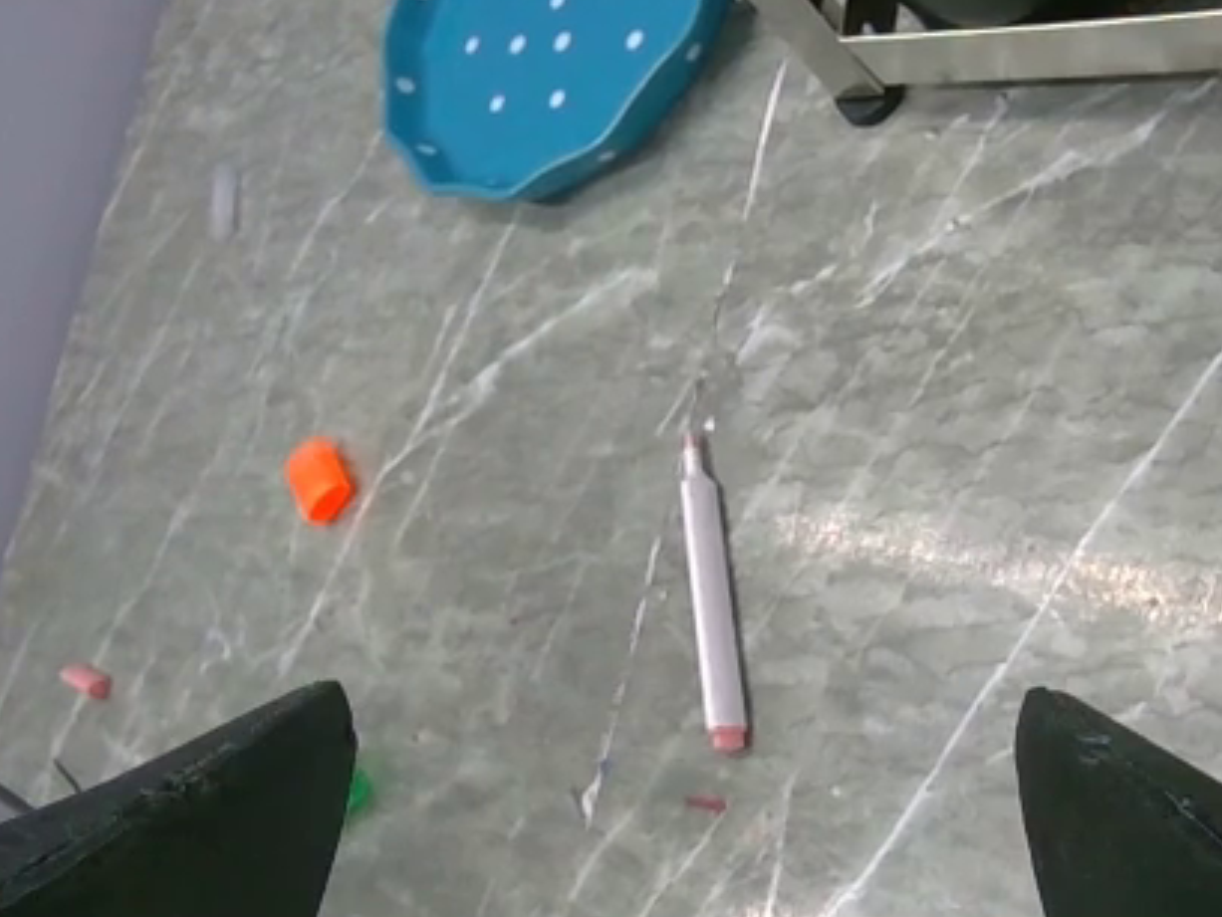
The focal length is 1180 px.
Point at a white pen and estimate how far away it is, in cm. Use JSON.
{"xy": [718, 661], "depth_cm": 38.4}
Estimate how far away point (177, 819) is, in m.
0.105
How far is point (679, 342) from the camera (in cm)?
42.9
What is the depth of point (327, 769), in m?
0.143
